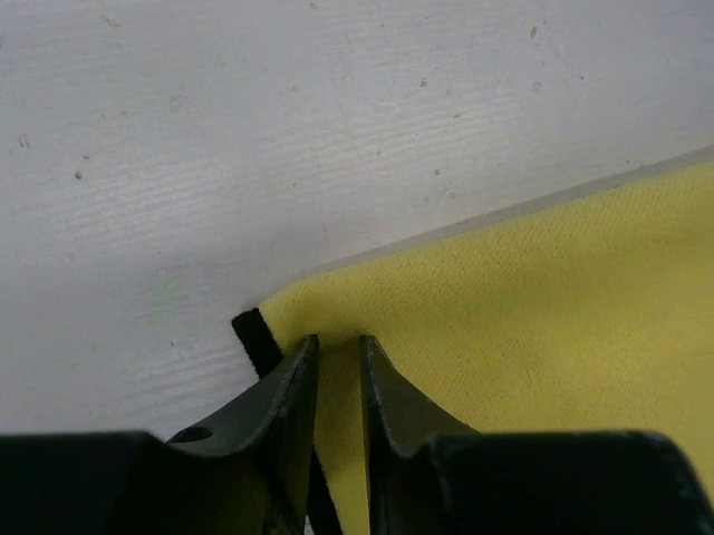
In this picture, how far from the camera is the spot at pixel column 415, row 320? Report lengths in inches.
Around 6.0 inches.
Along the viewing direction, how far away is the spot at pixel column 344, row 464? Report lengths in inches.
Estimated at 6.1 inches.
is the spot at pixel column 521, row 320 more distant from the lens than the spot at pixel column 376, row 380
Reply YES or NO.
YES
Depth of the spot at pixel column 84, row 149 from the viewer? Report lengths in inches.
5.4 inches from the camera.
The spot at pixel column 533, row 227 and the spot at pixel column 344, row 464: distance? Report lengths in inches.
Best guess: 4.2 inches.
What's the depth to the spot at pixel column 533, row 227? Report lengths in inches.
6.0 inches or so.
Find the depth of the spot at pixel column 433, row 371. Report lengths in inches.
I'd say 6.1 inches.
